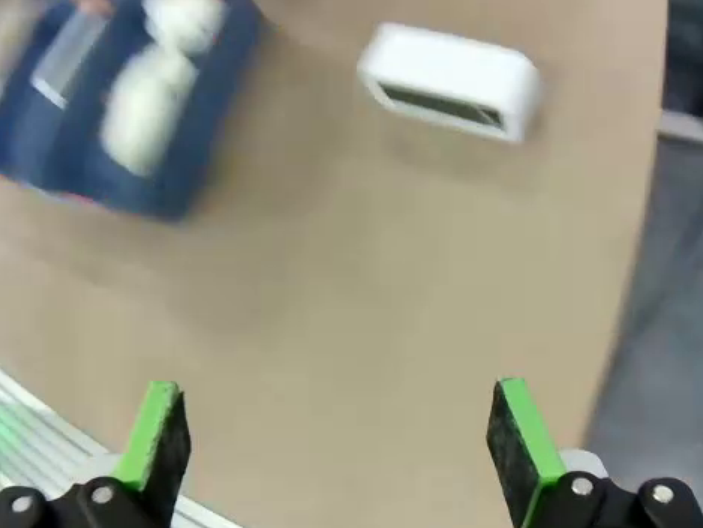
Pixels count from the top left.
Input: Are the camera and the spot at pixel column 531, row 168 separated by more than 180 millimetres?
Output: Yes.
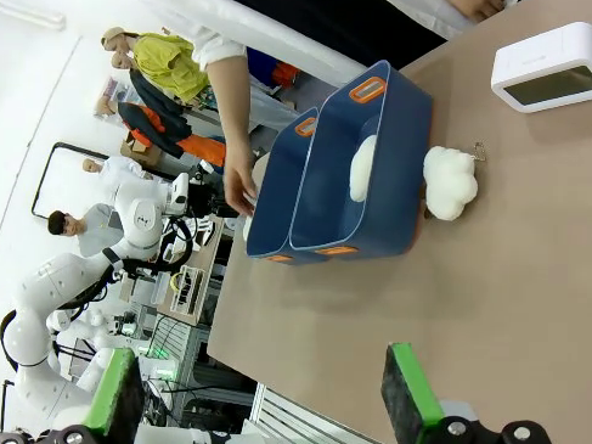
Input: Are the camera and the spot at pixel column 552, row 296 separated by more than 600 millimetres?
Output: No.
